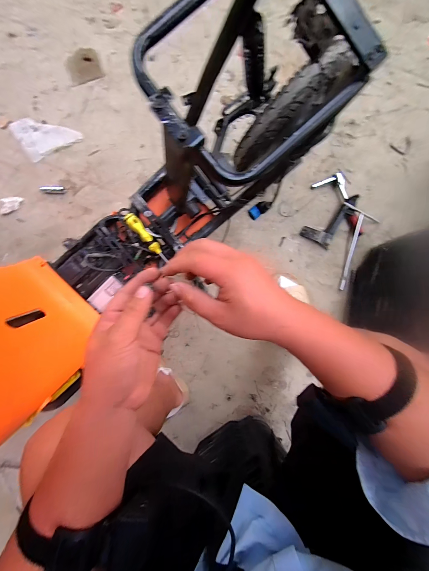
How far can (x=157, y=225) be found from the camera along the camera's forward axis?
0.612m

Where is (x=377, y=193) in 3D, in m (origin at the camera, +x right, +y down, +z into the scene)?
(0.644, -0.364, 0.920)

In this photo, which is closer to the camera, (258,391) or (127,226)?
(127,226)

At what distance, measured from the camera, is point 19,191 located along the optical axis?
2.980 ft

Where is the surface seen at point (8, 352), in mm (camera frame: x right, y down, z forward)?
(-369, 121, 417)

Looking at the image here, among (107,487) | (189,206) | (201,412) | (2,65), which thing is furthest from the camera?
(2,65)

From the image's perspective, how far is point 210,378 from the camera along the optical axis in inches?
31.99

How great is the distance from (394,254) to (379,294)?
0.132 meters

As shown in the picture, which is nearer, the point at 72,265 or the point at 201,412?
the point at 72,265

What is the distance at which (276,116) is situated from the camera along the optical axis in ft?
1.785

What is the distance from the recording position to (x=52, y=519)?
21.4 cm

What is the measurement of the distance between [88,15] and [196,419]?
1721 mm

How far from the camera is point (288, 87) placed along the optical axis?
1.699 feet

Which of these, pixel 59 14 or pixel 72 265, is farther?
pixel 59 14

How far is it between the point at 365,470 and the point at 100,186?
106.2 centimetres

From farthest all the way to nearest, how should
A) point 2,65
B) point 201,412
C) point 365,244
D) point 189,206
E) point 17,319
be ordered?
point 2,65
point 365,244
point 201,412
point 189,206
point 17,319

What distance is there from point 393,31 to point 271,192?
0.948 m

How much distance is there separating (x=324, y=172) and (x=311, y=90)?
1.432 ft

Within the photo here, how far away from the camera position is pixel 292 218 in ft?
2.913

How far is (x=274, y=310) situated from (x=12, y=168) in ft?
4.003

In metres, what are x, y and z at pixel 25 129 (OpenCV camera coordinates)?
(-0.759, -0.628, 0.935)

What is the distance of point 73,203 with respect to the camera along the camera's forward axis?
89.7 centimetres

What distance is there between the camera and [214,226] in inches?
25.96
